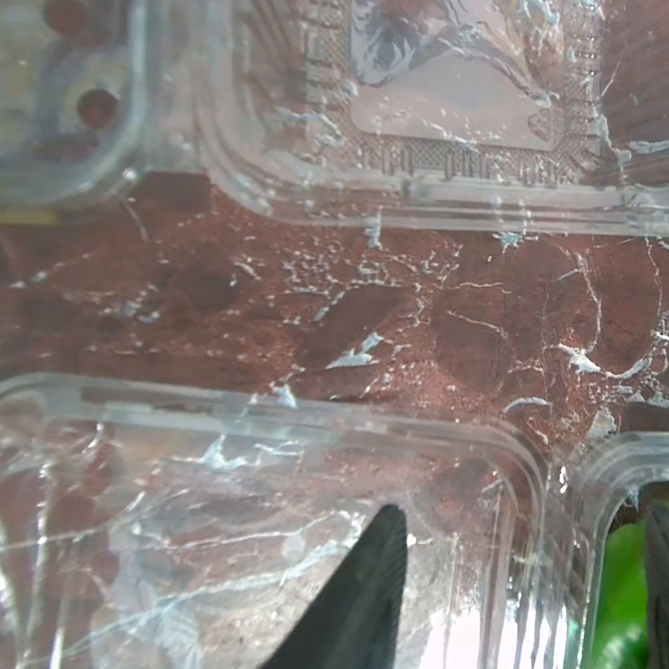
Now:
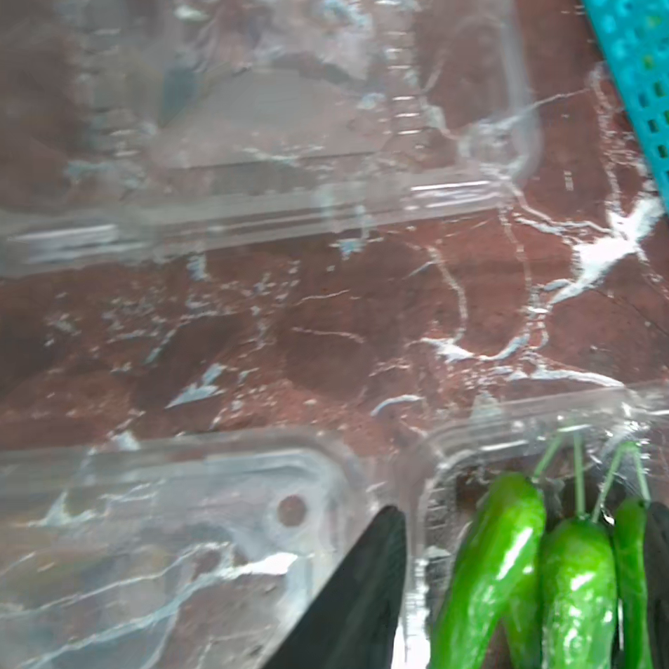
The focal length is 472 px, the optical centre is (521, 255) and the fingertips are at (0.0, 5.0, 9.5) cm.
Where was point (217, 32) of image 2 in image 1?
[425, 5]
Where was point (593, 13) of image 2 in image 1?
out of view
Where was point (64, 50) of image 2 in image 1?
out of view
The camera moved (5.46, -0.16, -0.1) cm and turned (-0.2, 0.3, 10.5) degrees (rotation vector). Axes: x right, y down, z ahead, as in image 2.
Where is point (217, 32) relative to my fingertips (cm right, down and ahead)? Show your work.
In image 1: (425, 5)
Lens distortion: small
Without the rotation = (425, 5) rotated by (0.2, -0.3, -10.5) degrees = (378, 25)
Disparity in x = 378 − 217 = 161 px
Pixels from centre = 378 − 521 = -143 px
Depth = (focal length × move right − pixels from centre × move ahead) / disparity = (472 × 5.46 − (-143) × (-0.1)) / 161 = (2577.12 − 14.3) / 161 = 2562.82 / 161 = 15.9 cm
Right of the camera ≈ -10.2 cm
Down from the camera ≈ -7.1 cm
From the fingertips = (right, down, depth) − fingertips = (-10.2, -7.1, 15.9) − (0.0, 5.0, 9.5) = (-10.2, -12.1, 6.4) cm
Between the fingers? no
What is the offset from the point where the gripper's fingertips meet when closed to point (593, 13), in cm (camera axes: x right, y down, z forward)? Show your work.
In image 1: out of view, so can't triangulate
Depth ≈ 20.3 cm
Right of the camera ≈ 3.1 cm
Down from the camera ≈ -9.7 cm
From the fingertips = (right, down, depth) − fingertips = (3.1, -9.7, 20.3) − (0.0, 5.0, 9.5) = (3.1, -14.7, 10.8) cm
Between the fingers? no
